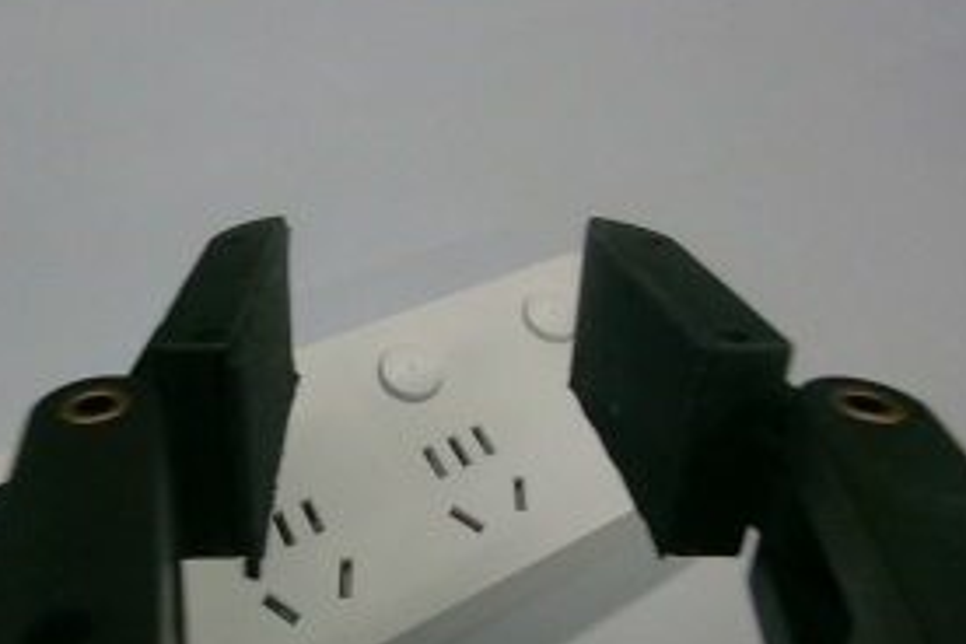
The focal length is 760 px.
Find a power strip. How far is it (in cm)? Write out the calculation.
Position in the image: (449, 484)
Endpoints: (312, 345), (456, 633)
Size in the image = √((456 − 312)² + (633 − 345)²) = 322 px
Real size ≈ 7.1 cm
Distance from the camera = focal length × real size / size in the image = 760 × 7.1 / 322 = 16.8 cm
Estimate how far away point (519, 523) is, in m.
0.161
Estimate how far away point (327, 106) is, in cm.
28.8
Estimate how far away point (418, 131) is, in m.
0.286
